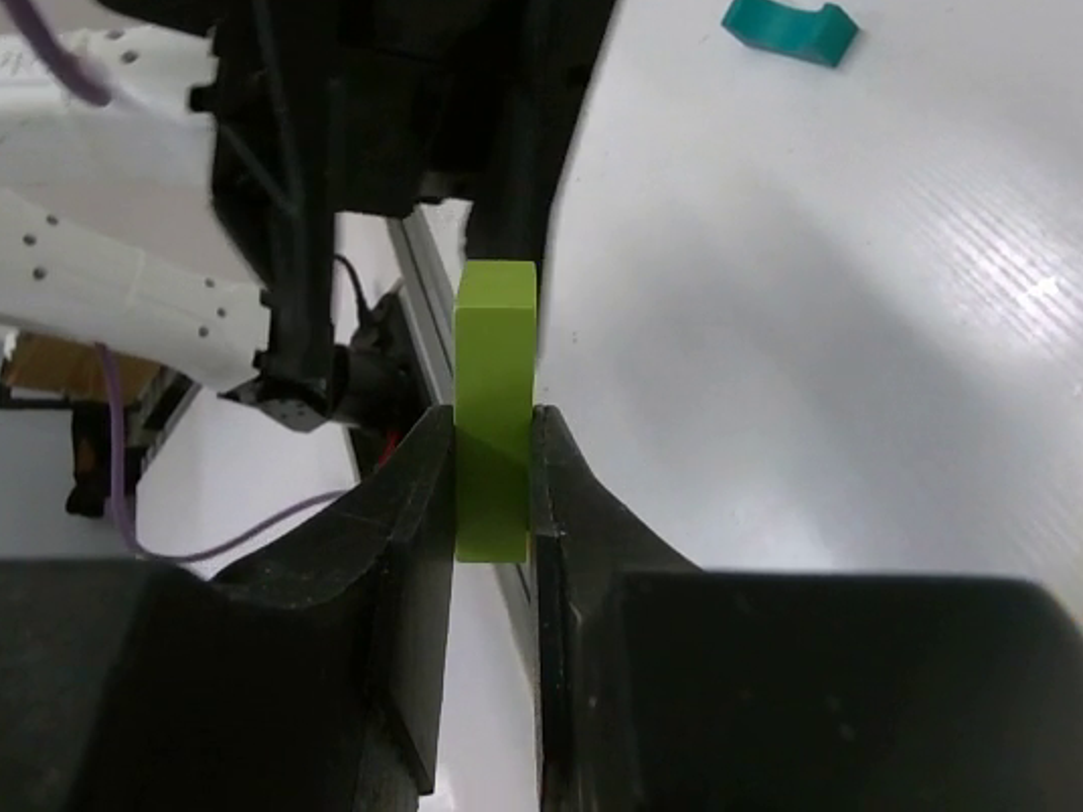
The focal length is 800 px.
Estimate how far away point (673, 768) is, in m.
0.029
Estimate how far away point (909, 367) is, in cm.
35.9
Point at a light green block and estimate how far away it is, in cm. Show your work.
Location: (496, 290)
Endpoints: (494, 262), (494, 561)
Span in pixels = 561 − 262 = 299 px
Actual span ≈ 5.3 cm
Distance from the camera = focal length × actual span / span in pixels = 800 × 5.3 / 299 = 14.2 cm
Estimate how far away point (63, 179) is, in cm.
34.3
